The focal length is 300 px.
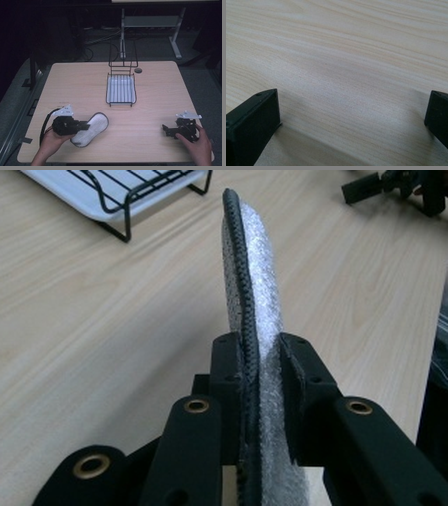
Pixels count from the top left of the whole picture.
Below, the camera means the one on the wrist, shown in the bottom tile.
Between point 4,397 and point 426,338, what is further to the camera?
point 426,338

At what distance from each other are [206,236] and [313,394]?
22.3 centimetres

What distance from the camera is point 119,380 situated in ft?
0.592

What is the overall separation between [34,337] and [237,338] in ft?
0.463

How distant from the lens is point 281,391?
91 millimetres

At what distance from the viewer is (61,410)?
164mm

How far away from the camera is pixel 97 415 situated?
0.548 ft

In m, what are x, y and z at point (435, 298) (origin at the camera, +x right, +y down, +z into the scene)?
(0.217, -0.041, 0.303)

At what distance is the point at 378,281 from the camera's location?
0.294 m

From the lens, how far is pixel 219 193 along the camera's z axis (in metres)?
0.312

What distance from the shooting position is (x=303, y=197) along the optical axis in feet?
1.146

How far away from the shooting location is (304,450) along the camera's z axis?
80 mm

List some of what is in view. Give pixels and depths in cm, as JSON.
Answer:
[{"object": "insole", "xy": [253, 288], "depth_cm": 11.1}]

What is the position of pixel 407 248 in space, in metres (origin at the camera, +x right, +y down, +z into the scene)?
(0.212, -0.103, 0.342)

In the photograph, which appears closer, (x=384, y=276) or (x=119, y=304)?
(x=119, y=304)

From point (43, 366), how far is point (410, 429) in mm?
242

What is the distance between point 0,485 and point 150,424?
0.234 feet

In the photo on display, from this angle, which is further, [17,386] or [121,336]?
[121,336]
